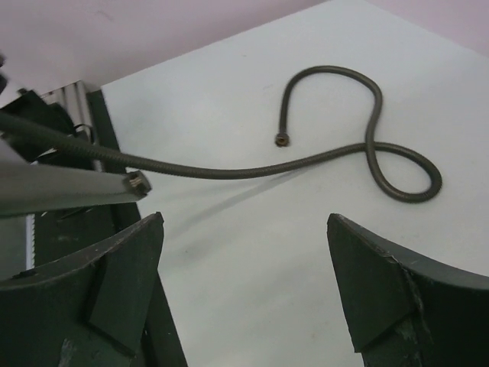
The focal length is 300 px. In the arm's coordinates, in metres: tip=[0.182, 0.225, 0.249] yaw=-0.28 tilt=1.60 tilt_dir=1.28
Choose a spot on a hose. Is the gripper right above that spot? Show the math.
Hose: pixel (367, 145)
Going straight down, the gripper lands at: (272, 338)
Gap right in the image ≈ 0.161 m
Gap up in the image ≈ 0.258 m
Image right, in the arm's axes = (cos(yaw), sin(yaw)) = (cos(-0.28), sin(-0.28)) = (0.961, -0.276)
Image up, in the arm's axes = (-sin(yaw), cos(yaw)) = (0.276, 0.961)
Move = gap right * image right + gap up * image up = 0.161 * (0.961, -0.276) + 0.258 * (0.276, 0.961) = (0.226, 0.204) m
New position = tip + move = (0.182, 0.225) + (0.226, 0.204) = (0.408, 0.429) m
Distance to move = sqrt(0.226^2 + 0.204^2) = 0.304 m
Lined up (within 0.02 m)? 0.304 >= 0.02, so no
